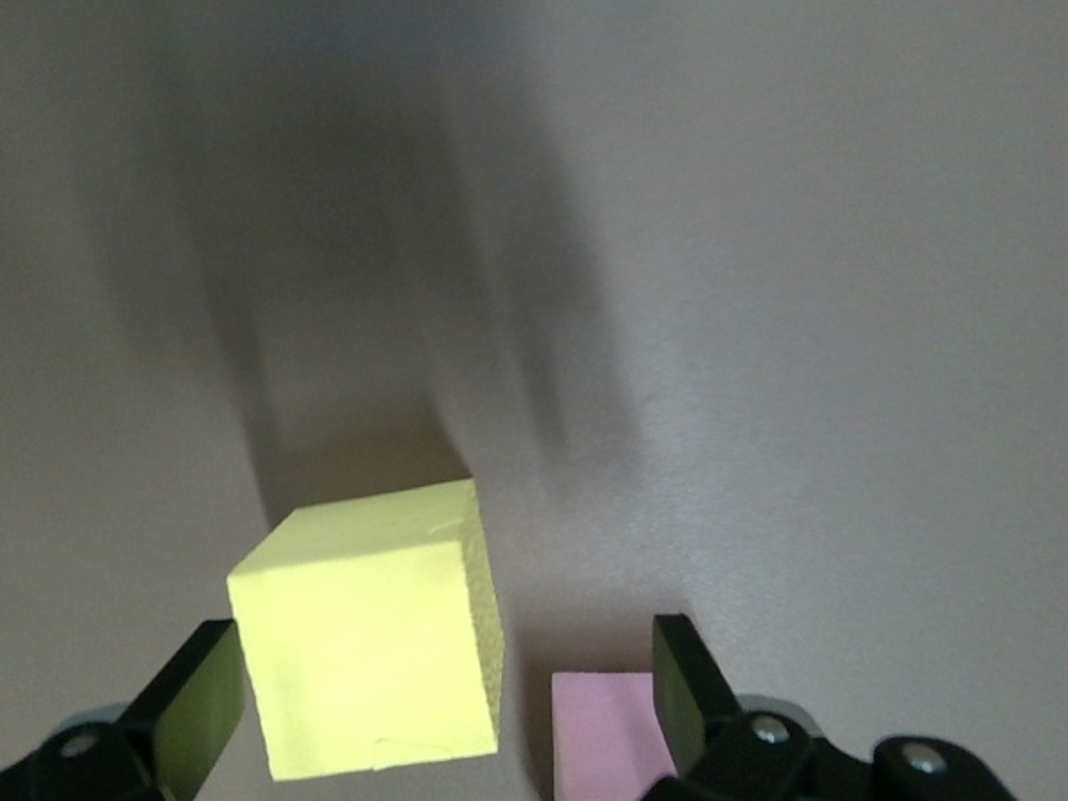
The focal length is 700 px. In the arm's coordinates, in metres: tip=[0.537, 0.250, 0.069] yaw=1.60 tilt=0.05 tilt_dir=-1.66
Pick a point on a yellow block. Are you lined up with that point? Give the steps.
Yellow block: pixel (365, 603)
Spot straight below the gripper: (454, 602)
Error right in the image ≈ -0.022 m
Error up in the image ≈ 0.000 m
Image right, in the arm's axes = (cos(yaw), sin(yaw)) = (cos(1.60), sin(1.60)) = (-0.029, 1.000)
Image up, in the arm's axes = (-sin(yaw), cos(yaw)) = (-1.000, -0.029)
Move = error right × image right + error up × image up = -0.022 × (-0.029, 1.000) + 0.000 × (-1.000, -0.029) = (0.001, -0.022) m
Target = tip + move = (0.537, 0.250) + (0.001, -0.022) = (0.538, 0.228) m
Distance to move = √(0.001² + (-0.022)²) = 0.022 m
Lined up (within 0.02 m)? 0.022 ≥ 0.02, so no
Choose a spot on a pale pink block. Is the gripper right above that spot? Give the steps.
Pale pink block: pixel (612, 754)
Spot straight below the gripper: (454, 602)
Error right in the image ≈ 0.042 m
Error up in the image ≈ -0.053 m
Image right, in the arm's axes = (cos(yaw), sin(yaw)) = (cos(1.60), sin(1.60)) = (-0.029, 1.000)
Image up, in the arm's axes = (-sin(yaw), cos(yaw)) = (-1.000, -0.029)
Move = error right × image right + error up × image up = 0.042 × (-0.029, 1.000) + (-0.053) × (-1.000, -0.029) = (0.052, 0.044) m
Target = tip + move = (0.537, 0.250) + (0.052, 0.044) = (0.589, 0.294) m
Distance to move = √(0.052² + 0.044²) = 0.068 m
Lined up (within 0.02 m)? 0.068 ≥ 0.02, so no
